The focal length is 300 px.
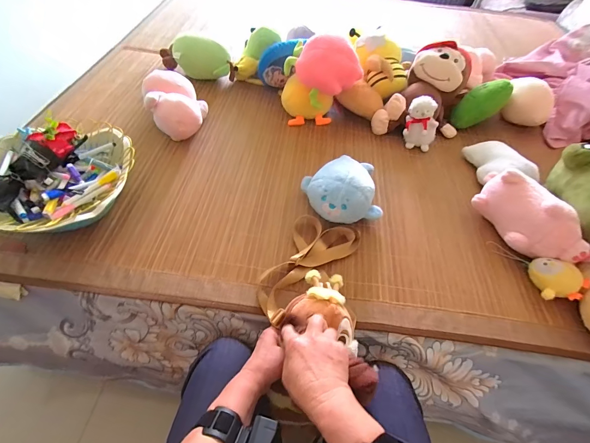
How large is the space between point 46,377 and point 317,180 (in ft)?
4.15

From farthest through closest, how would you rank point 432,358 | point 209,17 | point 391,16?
1. point 391,16
2. point 209,17
3. point 432,358

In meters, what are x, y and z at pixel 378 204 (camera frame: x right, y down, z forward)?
(0.199, -0.041, 0.724)

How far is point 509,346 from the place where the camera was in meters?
0.55

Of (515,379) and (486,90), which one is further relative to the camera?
(486,90)

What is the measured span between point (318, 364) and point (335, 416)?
6.2 cm

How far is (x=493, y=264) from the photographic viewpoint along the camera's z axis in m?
0.64

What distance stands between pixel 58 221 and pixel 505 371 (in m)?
0.86

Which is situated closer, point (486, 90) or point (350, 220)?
point (350, 220)

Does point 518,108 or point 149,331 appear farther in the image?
point 518,108

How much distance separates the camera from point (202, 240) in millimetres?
616

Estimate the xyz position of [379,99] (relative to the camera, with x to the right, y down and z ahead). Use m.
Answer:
(0.246, -0.356, 0.884)

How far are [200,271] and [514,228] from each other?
0.65 metres

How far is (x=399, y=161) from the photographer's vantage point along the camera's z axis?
828mm

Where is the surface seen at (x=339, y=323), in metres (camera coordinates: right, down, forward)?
(0.072, 0.165, 0.488)

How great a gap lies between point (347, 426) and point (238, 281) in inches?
12.22

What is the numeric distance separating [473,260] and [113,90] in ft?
3.50

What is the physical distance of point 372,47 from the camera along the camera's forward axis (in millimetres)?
926

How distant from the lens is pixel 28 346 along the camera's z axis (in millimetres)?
596

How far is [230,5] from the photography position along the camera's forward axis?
52.84 inches

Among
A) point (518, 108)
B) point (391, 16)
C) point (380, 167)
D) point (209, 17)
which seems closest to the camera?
point (380, 167)

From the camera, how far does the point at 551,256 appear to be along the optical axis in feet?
1.98

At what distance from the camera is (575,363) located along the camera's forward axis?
1.786 feet
